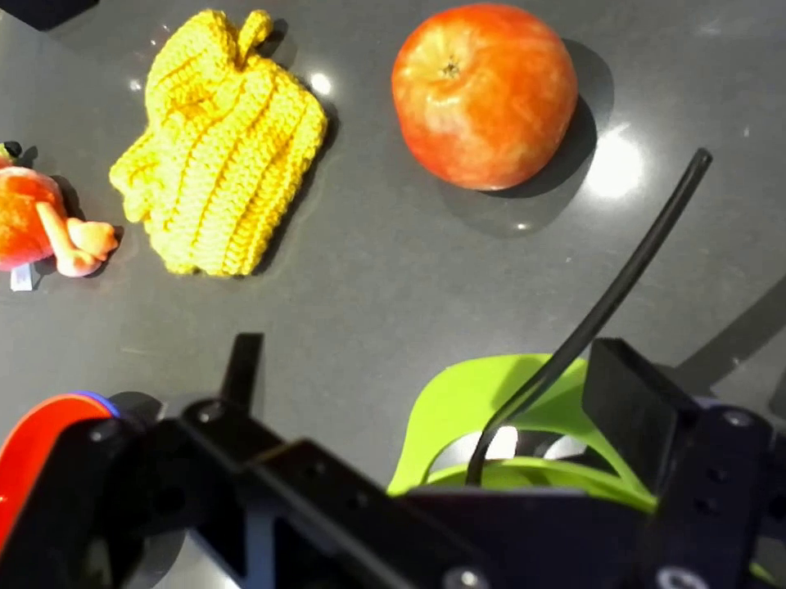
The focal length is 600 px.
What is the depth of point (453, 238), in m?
0.349
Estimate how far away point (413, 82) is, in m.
0.287
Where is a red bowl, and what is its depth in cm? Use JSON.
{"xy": [27, 458], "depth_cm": 45.1}
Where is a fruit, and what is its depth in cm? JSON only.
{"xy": [485, 98], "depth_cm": 27.1}
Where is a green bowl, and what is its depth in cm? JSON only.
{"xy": [448, 404], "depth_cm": 24.4}
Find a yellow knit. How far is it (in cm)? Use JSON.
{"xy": [227, 164], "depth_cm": 40.1}
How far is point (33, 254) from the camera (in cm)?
52.8
